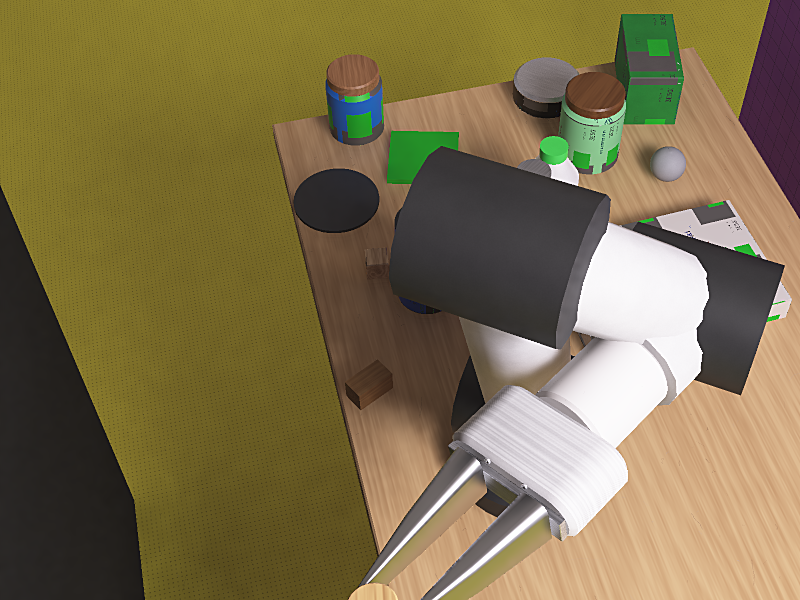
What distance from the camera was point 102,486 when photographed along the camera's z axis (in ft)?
5.846

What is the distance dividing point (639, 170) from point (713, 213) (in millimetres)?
125

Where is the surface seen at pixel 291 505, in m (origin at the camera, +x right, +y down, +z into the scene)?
(-0.194, 0.368, 2.089)

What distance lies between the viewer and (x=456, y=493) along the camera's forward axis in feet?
2.639

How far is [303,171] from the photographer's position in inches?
56.23

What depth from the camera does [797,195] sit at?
1.570 meters

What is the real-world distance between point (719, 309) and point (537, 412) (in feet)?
0.500

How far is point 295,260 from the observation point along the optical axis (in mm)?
2448

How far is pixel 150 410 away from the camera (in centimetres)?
222.4

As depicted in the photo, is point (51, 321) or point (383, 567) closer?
point (383, 567)

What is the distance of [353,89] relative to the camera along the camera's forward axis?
54.24 inches

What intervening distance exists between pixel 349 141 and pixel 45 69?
5.468 ft

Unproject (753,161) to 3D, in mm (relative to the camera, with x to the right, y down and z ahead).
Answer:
(429, -168, 1416)

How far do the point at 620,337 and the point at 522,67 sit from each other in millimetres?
732

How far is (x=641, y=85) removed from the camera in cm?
141.1

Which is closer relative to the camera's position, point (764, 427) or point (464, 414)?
point (464, 414)

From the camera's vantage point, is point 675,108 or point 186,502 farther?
point 186,502

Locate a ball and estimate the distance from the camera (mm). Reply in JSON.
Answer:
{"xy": [668, 164], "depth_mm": 1368}
